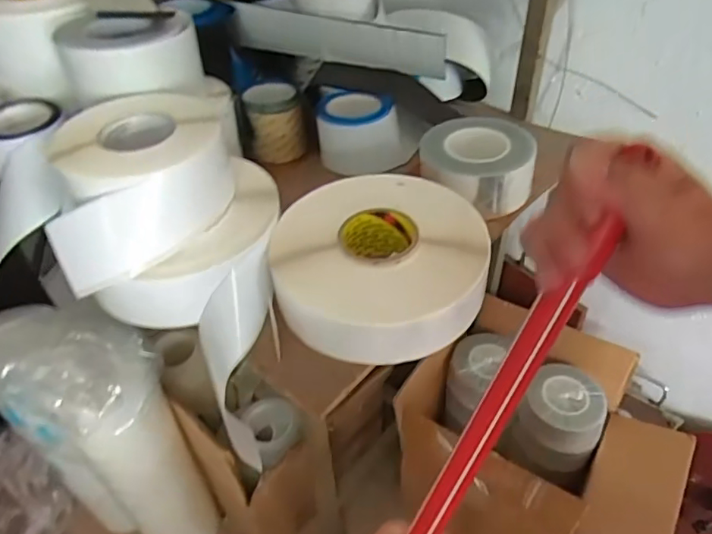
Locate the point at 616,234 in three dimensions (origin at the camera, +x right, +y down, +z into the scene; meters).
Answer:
(0.137, -0.017, 0.283)

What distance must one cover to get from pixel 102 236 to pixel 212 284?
0.376 feet

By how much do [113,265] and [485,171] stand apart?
418 mm

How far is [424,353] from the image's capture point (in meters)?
0.553

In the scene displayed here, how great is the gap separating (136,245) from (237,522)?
2.664 ft

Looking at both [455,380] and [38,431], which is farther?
[455,380]

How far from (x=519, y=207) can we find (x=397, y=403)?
433 mm

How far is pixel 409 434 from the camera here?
3.203 ft

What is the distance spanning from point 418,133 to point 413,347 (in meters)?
0.362

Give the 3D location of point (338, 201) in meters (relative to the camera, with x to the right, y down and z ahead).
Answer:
(-0.020, -0.076, 0.642)

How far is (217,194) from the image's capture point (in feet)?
2.010

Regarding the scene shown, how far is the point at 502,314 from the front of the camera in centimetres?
109.5

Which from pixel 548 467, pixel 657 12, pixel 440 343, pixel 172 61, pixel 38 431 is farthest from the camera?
pixel 548 467

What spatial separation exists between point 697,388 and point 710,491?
0.209 meters

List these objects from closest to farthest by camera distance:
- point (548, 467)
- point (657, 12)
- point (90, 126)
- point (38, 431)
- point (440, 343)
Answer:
point (440, 343) → point (90, 126) → point (657, 12) → point (38, 431) → point (548, 467)

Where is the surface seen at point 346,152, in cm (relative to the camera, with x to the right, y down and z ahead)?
(-1.4, -16.4, 78.5)

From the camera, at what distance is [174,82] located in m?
0.694

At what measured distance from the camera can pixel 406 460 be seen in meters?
1.023

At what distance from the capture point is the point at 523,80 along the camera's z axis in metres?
0.822

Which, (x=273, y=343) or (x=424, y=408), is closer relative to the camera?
(x=273, y=343)

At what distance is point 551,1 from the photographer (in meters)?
0.739

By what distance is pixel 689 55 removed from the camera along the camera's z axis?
77.0 centimetres

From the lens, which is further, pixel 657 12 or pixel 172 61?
pixel 657 12
